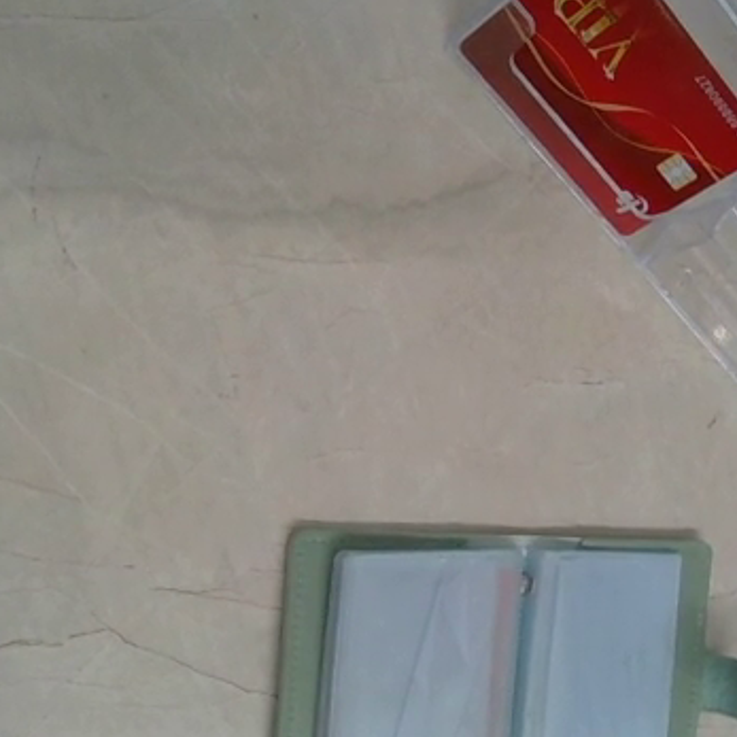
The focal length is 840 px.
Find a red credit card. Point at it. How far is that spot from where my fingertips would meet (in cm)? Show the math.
Where the fingertips would meet: pixel (375, 723), depth ≈ 9.3 cm
Red credit card: pixel (585, 56), depth ≈ 24.8 cm
Ahead = object depth - fingertip depth = 24.8 - 9.3 = 15.5 cm
Right of the fingertips ≈ 6.4 cm
Down from the fingertips ≈ -14.0 cm
Straight-line distance = √(ahead² + right² + down²) = √(15.5² + 6.4² + (-14.0)²) = 21.8 cm
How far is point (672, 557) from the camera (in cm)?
29.3
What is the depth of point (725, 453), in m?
0.310
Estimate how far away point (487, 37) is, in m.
0.255
